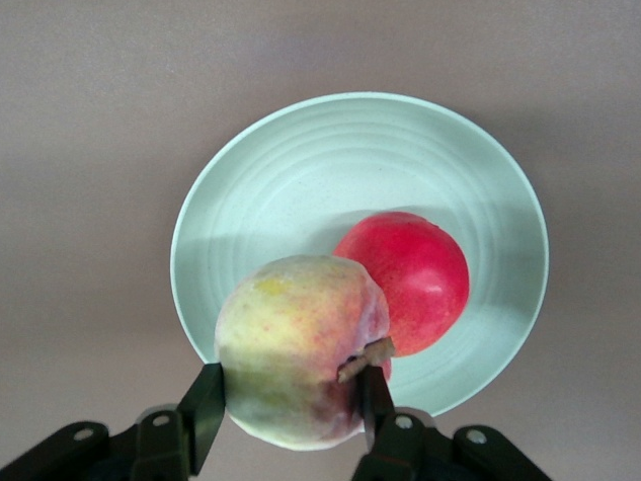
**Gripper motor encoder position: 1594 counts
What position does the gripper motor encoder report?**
1594 counts.

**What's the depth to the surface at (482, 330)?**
The camera is separated from the surface at (482, 330) by 257 mm.

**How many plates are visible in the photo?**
One plate.

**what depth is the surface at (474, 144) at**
Seen from the camera, the surface at (474, 144) lies at a depth of 209 mm.

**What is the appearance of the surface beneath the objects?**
The objects are above a plain, greyish-brown surface.

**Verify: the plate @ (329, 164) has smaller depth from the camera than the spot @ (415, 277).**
No

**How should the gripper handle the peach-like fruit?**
The gripper should hold it gently but securely, using only light pressure to avoid bruising or denting it.

